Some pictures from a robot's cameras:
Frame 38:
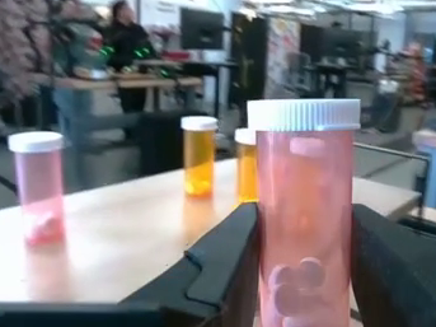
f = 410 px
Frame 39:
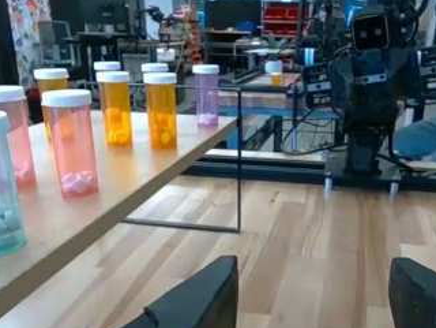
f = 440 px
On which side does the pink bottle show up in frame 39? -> Left
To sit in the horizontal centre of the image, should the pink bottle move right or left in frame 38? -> Right
